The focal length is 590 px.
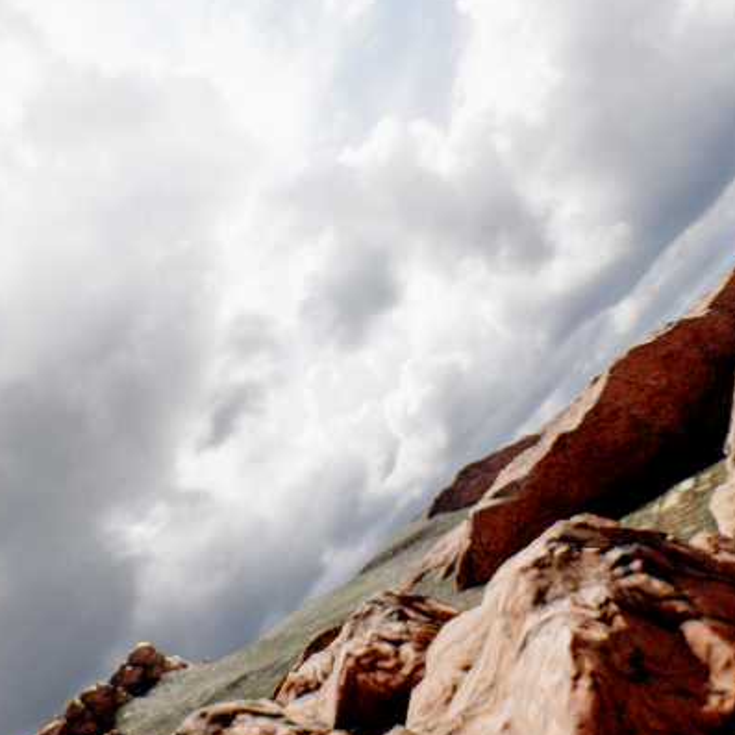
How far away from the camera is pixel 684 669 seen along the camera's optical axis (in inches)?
795

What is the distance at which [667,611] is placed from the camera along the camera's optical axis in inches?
872

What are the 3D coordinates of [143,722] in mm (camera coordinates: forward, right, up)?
(75208, -28329, -43790)

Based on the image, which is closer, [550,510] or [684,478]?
[684,478]

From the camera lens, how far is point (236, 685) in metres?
72.8

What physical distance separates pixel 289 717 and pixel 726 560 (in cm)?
2920

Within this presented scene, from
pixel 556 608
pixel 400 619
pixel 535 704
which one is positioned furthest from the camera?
pixel 400 619

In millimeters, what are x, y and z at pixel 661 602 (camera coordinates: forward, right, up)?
(22531, 9919, -7939)

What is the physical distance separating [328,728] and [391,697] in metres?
4.35

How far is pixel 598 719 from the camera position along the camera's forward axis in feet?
59.3

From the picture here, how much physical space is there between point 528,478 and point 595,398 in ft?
32.6

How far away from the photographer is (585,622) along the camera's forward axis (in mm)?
21652

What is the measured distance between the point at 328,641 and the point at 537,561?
44.8 metres

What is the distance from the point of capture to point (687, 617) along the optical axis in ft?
70.9

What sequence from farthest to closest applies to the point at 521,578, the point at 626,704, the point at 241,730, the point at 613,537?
the point at 241,730, the point at 613,537, the point at 521,578, the point at 626,704

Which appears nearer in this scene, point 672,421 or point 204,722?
point 204,722

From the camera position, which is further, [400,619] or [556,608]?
[400,619]

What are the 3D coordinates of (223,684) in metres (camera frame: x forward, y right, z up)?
(75.49, -18.39, -38.73)

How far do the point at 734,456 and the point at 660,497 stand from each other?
10843 mm

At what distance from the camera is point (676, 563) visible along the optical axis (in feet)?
81.7

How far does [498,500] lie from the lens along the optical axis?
60.0m

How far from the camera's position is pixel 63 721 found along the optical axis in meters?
77.5

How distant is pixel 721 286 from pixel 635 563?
69546 millimetres
